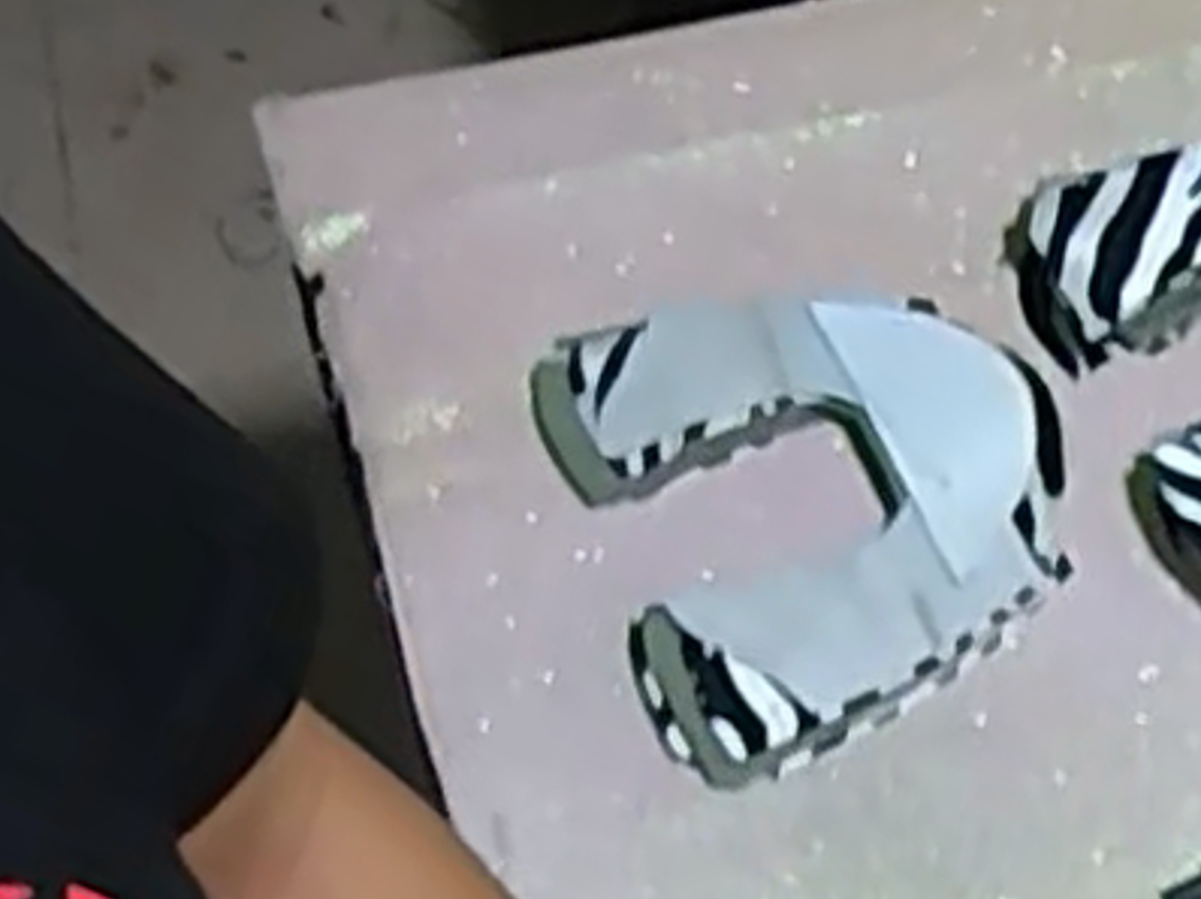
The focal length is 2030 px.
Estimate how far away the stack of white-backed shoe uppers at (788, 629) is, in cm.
66.9
